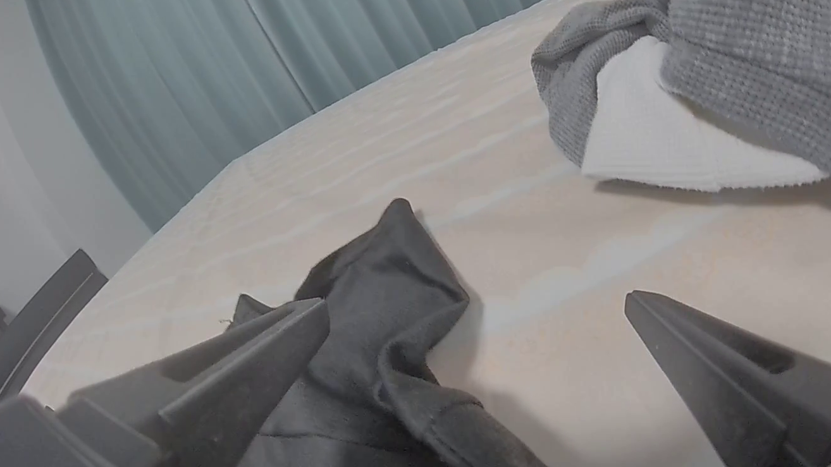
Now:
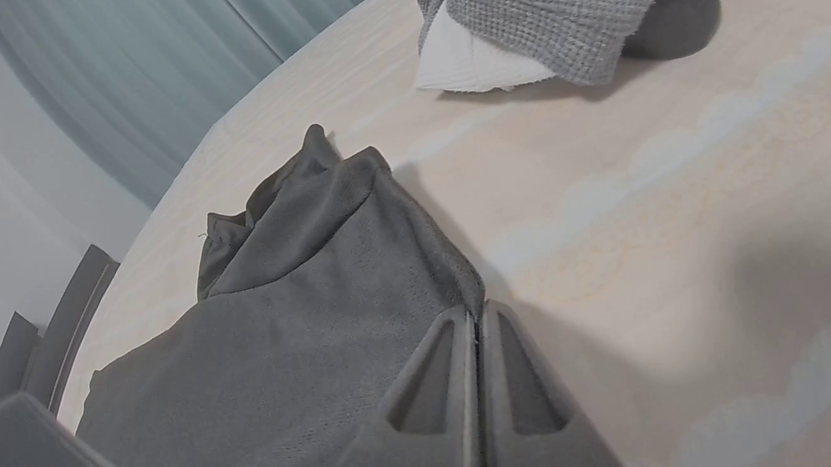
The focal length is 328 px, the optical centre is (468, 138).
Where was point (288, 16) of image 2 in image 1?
[328, 66]
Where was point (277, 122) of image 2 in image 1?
[322, 178]
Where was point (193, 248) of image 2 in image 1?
[200, 312]
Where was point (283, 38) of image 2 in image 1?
[319, 88]
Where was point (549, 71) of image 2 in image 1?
[823, 174]
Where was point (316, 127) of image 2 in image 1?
[402, 202]
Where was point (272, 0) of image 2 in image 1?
[316, 48]
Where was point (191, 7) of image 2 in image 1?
[233, 39]
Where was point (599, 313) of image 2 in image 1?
out of view
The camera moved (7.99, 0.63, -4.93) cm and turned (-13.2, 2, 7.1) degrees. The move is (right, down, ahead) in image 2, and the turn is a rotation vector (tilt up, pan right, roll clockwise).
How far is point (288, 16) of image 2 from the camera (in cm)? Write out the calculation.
In image 1: (328, 66)
Lens distortion: too large to triangulate
Depth by eye ≈ 126.4 cm
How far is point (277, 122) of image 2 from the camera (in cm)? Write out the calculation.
In image 1: (322, 178)
Lens distortion: too large to triangulate
Depth by eye ≈ 41.2 cm
